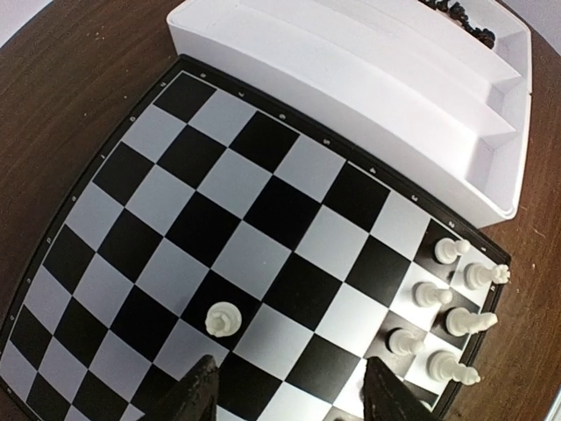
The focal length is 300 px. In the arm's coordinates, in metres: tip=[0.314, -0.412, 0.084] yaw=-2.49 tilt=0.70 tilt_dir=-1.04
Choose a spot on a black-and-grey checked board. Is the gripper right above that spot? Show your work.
Black-and-grey checked board: at (219, 196)
Where the gripper would land: (281, 347)
Error right in the image ≈ -0.035 m
Error up in the image ≈ 0.081 m
Image right, in the arm's axes = (cos(yaw), sin(yaw)) = (cos(-2.49), sin(-2.49)) = (-0.795, -0.606)
Image up, in the arm's axes = (-sin(yaw), cos(yaw)) = (0.606, -0.795)
Move = error right × image right + error up × image up = -0.035 × (-0.795, -0.606) + 0.081 × (0.606, -0.795) = (0.077, -0.043) m
New position = tip + move = (0.314, -0.412) + (0.077, -0.043) = (0.391, -0.455) m
Length of the move = √(0.077² + (-0.043)²) = 0.088 m
Lined up (within 0.02 m)? 0.088 ≥ 0.02, so no
